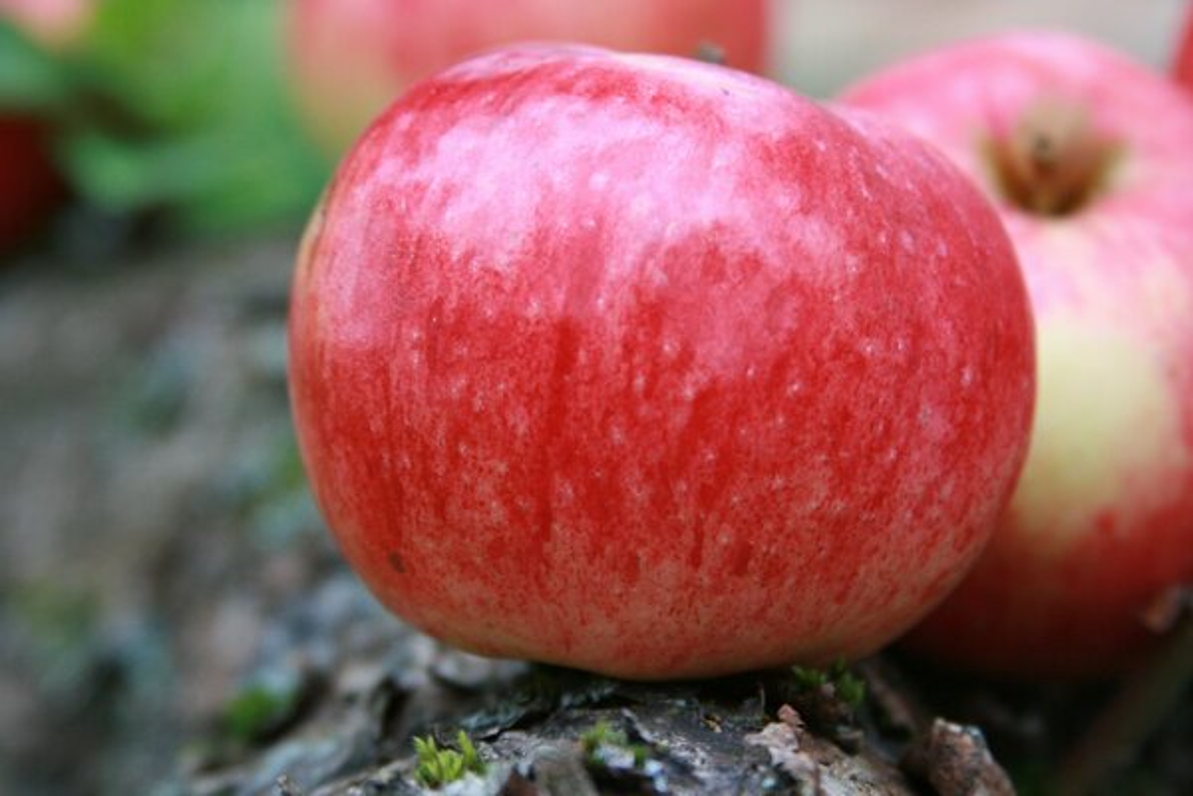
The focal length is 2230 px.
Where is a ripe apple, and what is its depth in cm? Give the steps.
Position in the image: (655, 369)
Edges: (291, 309), (1024, 422)
Size in the image = sqrt((1024 - 291)^2 + (422 - 309)^2) = 742 px
Physical size ≈ 7.3 cm
Distance = focal length * physical size / size in the image = 2230 * 7.3 / 742 = 21.9 cm
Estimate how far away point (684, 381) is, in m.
0.21
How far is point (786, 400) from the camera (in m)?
0.21
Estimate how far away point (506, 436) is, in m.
0.22
